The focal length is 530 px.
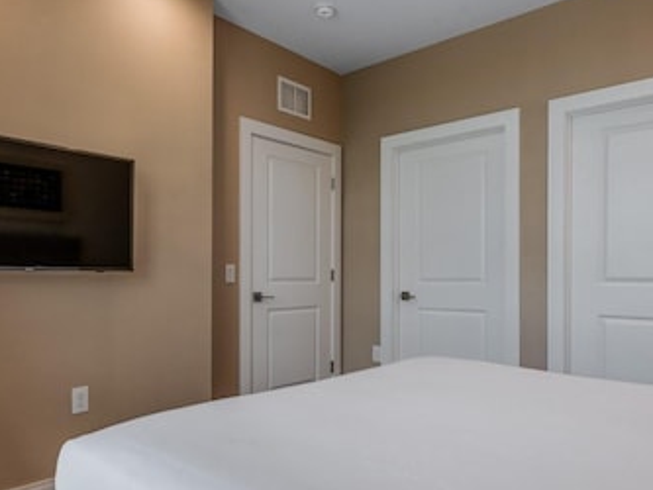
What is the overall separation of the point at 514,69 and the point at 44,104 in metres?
2.68

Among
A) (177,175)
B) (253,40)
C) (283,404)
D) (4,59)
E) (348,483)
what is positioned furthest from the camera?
(253,40)

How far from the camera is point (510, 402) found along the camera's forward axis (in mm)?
1522

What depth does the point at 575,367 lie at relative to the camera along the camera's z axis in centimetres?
310

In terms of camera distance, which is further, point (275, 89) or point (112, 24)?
point (275, 89)

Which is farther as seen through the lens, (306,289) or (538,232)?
(306,289)

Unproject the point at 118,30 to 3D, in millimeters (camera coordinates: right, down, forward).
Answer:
(-1028, -1052, 2605)

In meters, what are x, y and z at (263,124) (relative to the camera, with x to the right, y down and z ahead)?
(-0.43, -0.80, 3.57)

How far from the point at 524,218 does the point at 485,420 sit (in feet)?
7.27

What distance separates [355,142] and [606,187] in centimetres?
181

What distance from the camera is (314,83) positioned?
13.2 ft

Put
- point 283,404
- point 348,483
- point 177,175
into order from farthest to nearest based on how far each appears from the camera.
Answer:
point 177,175, point 283,404, point 348,483

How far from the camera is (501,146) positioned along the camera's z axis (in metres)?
3.48

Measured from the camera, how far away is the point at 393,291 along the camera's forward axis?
393cm

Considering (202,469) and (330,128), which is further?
(330,128)

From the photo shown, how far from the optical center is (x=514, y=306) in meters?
3.30

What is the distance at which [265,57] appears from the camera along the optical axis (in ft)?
11.9

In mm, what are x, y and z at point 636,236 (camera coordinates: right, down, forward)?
(1708, -42, 2985)

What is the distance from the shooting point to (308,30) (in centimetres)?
353

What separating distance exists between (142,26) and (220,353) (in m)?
1.89

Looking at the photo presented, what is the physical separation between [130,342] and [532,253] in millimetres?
2376

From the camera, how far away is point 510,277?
3.33 meters

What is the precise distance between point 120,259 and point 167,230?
34 cm
